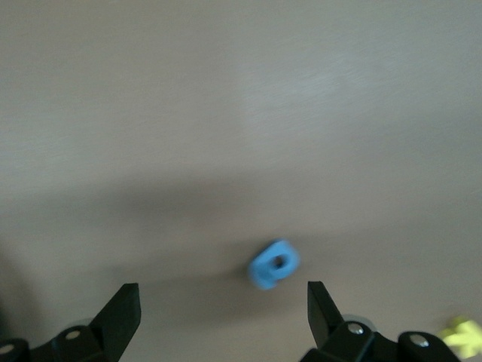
Operator: How far must the end effector travel sideways and vertically to aim directly at the yellow letter seen at (463, 332)? Answer in cm.
Robot: 17.2 right; 5.5 down
Operator: How far are the pincers' tips from the loose blue letter seen at (273, 264)? Answer in cm.
Robot: 5.3
Operator: Compute the depth of the yellow letter seen at (463, 332) in camera coordinates. Answer in cm.
Robot: 21.1
